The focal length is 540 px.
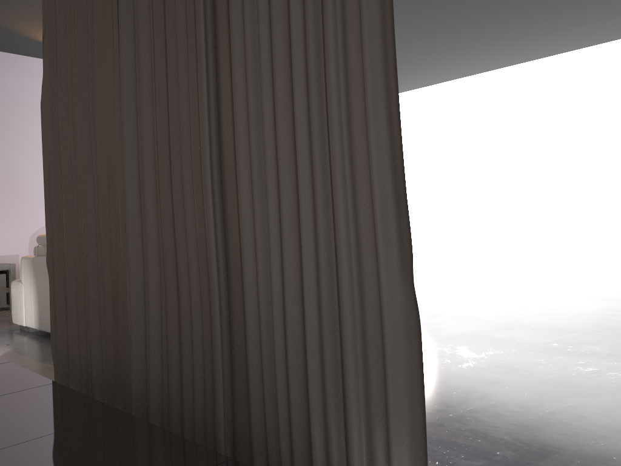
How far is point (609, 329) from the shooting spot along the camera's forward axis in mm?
3733

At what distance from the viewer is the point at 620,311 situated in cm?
435

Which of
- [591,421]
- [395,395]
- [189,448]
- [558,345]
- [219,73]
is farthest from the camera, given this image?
[558,345]

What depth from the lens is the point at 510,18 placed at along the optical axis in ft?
19.6

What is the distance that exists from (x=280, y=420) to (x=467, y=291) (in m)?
4.99

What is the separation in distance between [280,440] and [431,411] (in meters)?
1.19

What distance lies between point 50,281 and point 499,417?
2002 millimetres

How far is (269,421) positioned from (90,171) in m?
1.25

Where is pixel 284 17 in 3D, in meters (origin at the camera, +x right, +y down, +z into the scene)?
(-0.07, -0.47, 1.33)

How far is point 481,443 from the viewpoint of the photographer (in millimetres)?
1958

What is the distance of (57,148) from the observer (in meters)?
2.33

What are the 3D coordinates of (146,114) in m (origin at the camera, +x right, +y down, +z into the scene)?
(-0.55, -0.31, 1.80)

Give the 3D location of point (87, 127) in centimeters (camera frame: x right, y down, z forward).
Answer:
(-88, -31, 211)

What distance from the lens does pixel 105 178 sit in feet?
6.57

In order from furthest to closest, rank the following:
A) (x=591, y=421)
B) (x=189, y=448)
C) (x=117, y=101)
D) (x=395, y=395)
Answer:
(x=591, y=421)
(x=117, y=101)
(x=189, y=448)
(x=395, y=395)

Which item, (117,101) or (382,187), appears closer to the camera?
(382,187)

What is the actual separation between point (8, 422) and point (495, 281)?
6.11 m

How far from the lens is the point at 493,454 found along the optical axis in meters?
1.86

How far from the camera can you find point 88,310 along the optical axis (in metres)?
2.08

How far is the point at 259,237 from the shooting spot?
1393 mm

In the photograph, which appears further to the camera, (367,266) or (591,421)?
(591,421)

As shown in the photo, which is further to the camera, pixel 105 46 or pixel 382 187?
pixel 105 46

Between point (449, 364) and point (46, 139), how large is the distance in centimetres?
238
